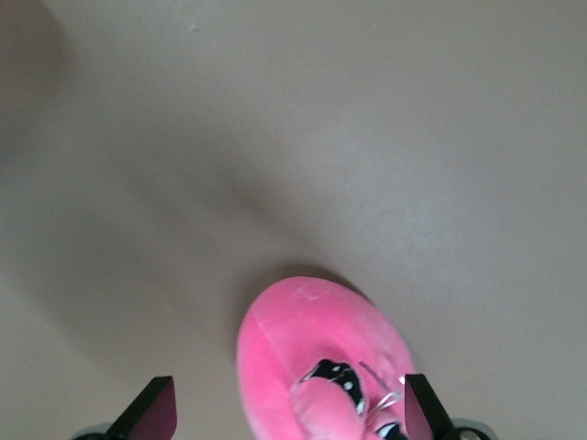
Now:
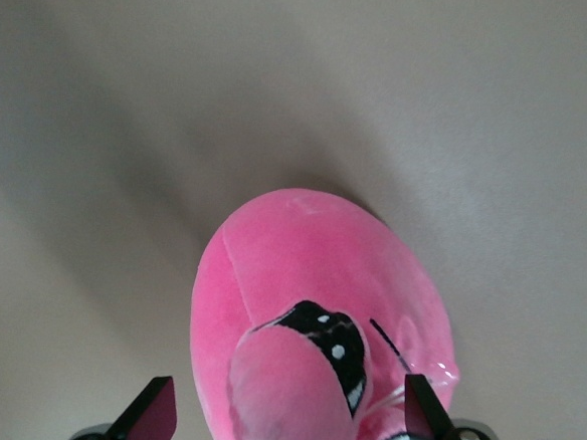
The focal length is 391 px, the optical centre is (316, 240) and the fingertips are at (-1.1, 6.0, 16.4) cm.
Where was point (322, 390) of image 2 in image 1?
[344, 407]
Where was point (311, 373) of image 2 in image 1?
[337, 399]
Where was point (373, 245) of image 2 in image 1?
[354, 314]
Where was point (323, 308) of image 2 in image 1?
[334, 362]
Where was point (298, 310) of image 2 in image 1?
[321, 366]
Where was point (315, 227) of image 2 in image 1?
[317, 309]
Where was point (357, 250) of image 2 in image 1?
[345, 320]
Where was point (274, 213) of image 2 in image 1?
[289, 302]
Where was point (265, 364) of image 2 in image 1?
[313, 399]
